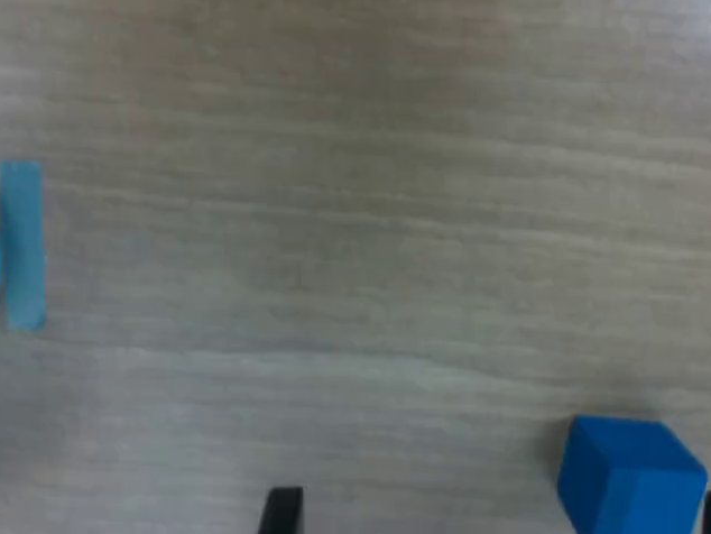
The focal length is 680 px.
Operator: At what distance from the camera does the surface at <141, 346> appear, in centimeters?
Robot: 18 cm
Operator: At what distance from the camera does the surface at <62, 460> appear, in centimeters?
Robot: 19 cm
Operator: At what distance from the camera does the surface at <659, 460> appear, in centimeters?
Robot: 17 cm
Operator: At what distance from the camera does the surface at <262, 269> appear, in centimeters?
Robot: 17 cm
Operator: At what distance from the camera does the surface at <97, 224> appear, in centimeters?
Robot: 17 cm
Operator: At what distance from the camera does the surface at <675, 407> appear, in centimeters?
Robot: 19 cm
